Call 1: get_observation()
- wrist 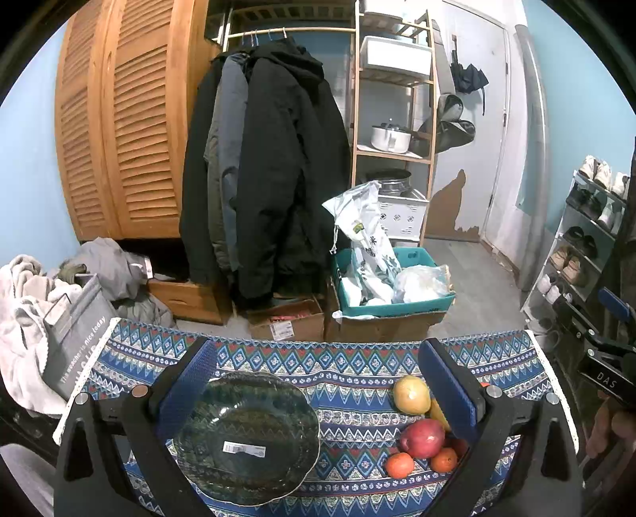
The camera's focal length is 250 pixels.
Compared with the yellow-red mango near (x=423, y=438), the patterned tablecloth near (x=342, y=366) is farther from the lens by 17 centimetres.
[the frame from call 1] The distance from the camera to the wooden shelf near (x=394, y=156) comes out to 76 centimetres.
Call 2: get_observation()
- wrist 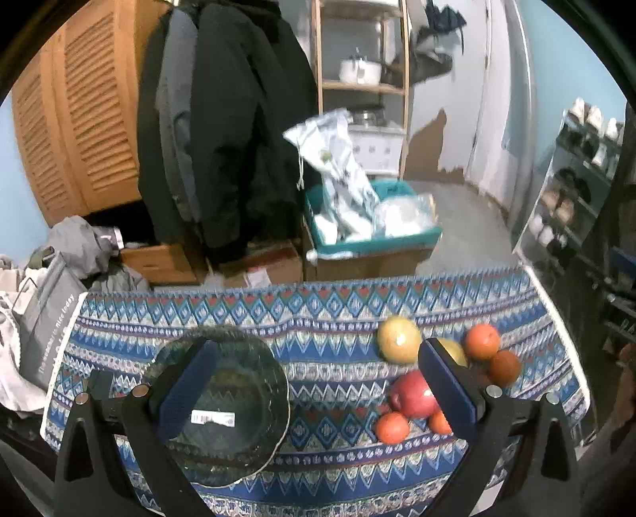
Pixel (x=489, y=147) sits 132 centimetres from the camera.
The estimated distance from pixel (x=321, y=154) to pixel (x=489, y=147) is 164 centimetres.
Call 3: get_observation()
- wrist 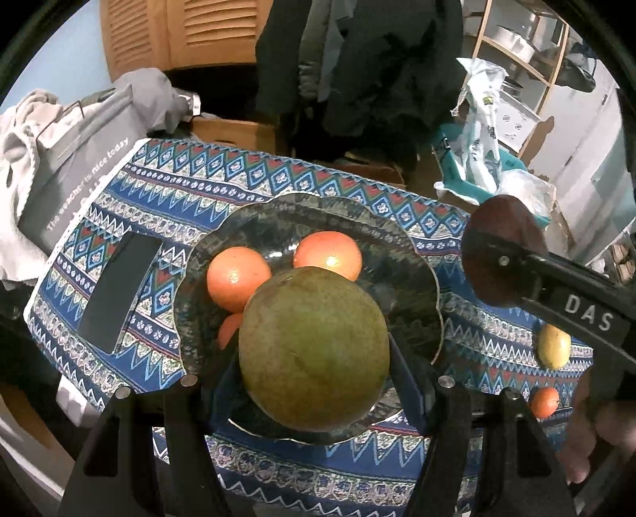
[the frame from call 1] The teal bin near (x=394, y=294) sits 70 centimetres from the camera.
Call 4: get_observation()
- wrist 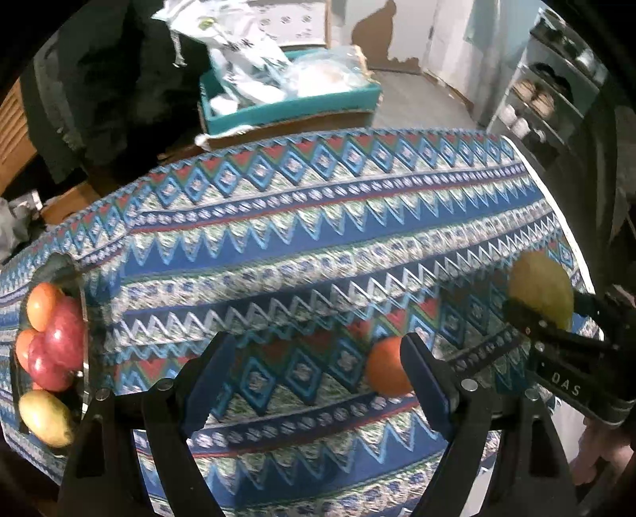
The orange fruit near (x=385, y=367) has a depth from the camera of 15 centimetres.
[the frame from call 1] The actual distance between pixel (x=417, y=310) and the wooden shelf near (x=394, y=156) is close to 52 centimetres.
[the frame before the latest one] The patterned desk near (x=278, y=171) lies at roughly 32 centimetres from the camera.
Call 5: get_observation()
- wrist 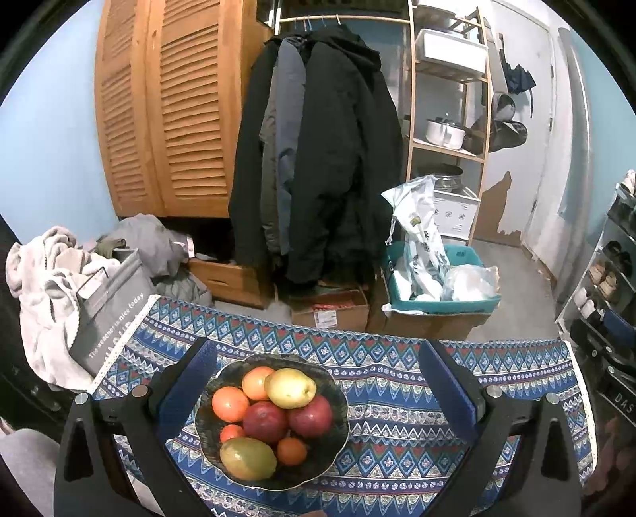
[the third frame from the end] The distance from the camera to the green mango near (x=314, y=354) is 8 centimetres.
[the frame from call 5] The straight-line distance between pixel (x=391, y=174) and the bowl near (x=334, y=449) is 66 centimetres.
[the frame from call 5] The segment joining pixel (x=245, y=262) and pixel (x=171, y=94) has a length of 63 centimetres.
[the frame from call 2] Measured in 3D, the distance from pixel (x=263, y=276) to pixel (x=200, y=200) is 33 centimetres.
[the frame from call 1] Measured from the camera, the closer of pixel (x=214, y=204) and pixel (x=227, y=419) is pixel (x=227, y=419).
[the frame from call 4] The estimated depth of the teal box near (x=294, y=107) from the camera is 37 centimetres.
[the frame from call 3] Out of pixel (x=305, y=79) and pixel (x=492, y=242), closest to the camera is pixel (x=492, y=242).
